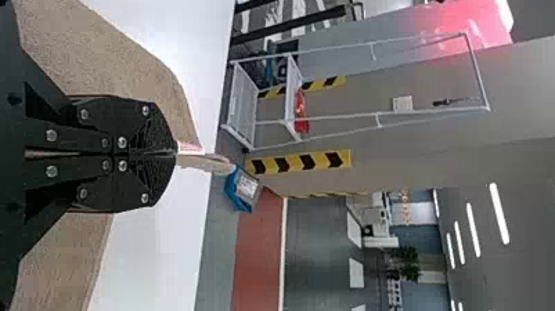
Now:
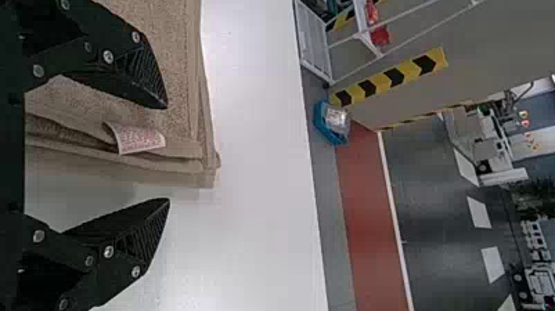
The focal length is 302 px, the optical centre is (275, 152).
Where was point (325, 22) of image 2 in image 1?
[259, 89]
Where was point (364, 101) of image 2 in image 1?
[276, 175]
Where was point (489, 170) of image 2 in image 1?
[371, 234]
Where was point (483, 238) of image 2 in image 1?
[355, 293]
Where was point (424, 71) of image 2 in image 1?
[332, 165]
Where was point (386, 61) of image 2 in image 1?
[303, 147]
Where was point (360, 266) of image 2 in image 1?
out of view
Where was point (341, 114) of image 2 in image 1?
[252, 184]
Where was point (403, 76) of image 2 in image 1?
[314, 164]
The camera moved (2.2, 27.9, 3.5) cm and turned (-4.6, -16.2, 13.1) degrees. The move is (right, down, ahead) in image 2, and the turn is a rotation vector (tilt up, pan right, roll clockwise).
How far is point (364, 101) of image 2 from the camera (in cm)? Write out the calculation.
In image 1: (276, 175)
Lens distortion: small
With the camera's turn undone = (276, 175) rotated by (4.6, 16.2, -13.1) degrees = (366, 140)
Parallax in y = 140 - 101 = 39 px
Pixels from centre = 140 - 152 = -12 px
Depth = (focal length * move down - pixels from centre * move ahead) / parallax = (302 * 27.9 - (-12) * 3.5) / 39 = (8425.8 - (-42)) / 39 = 8467.8 / 39 = 217.1 cm
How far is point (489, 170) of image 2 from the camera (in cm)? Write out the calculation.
In image 1: (371, 234)
Lens distortion: small
With the camera's turn undone = (371, 234) rotated by (4.6, 16.2, -13.1) degrees = (491, 181)
Parallax in y = 181 - 170 = 11 px
Pixels from centre = 181 - 152 = 29 px
Depth = (focal length * move down - pixels from centre * move ahead) / parallax = (302 * 27.9 - 29 * 3.5) / 11 = (8425.8 - 101.5) / 11 = 8324.3 / 11 = 756.8 cm
